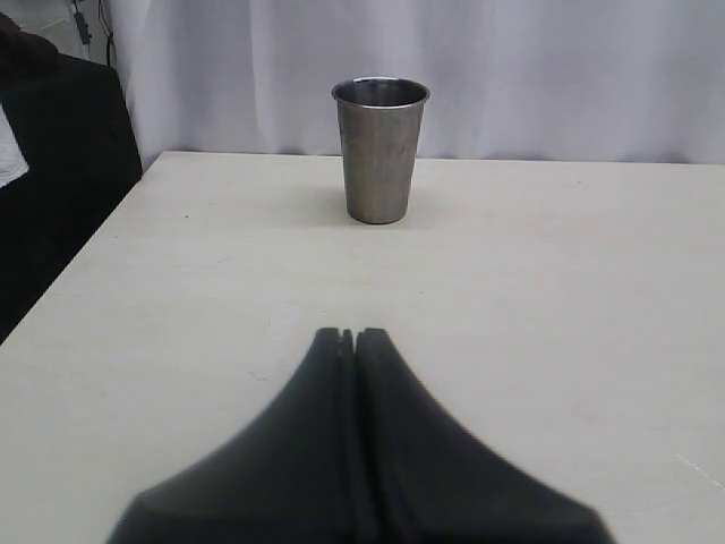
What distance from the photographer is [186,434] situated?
0.34 meters

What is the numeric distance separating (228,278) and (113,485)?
0.20 metres

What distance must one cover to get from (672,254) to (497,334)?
21.1 cm

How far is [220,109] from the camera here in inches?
25.98

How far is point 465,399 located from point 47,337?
0.30m

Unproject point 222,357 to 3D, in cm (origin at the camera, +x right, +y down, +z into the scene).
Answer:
(-9.7, 7.8, 39.3)

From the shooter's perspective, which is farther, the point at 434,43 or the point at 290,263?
the point at 434,43

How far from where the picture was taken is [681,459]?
0.33 meters

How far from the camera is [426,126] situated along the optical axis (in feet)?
2.20

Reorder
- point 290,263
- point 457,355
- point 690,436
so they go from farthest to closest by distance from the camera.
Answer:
1. point 290,263
2. point 457,355
3. point 690,436

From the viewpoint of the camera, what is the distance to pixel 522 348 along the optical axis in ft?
1.33

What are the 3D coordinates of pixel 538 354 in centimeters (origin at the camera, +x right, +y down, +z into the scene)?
(12.7, 7.6, 39.8)

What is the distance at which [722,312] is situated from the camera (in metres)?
0.44

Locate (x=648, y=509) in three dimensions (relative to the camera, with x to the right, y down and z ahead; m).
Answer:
(0.152, 0.139, 0.298)

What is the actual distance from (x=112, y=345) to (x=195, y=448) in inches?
4.70

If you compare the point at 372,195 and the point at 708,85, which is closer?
the point at 372,195

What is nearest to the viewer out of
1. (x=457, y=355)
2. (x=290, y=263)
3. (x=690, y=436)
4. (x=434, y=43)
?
(x=690, y=436)

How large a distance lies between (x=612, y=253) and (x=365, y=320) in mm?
245

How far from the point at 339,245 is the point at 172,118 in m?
0.29

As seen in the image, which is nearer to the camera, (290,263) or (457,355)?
(457,355)

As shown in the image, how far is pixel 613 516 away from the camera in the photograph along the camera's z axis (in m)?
0.29

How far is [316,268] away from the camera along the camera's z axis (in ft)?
1.60

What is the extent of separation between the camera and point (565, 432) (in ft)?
1.11
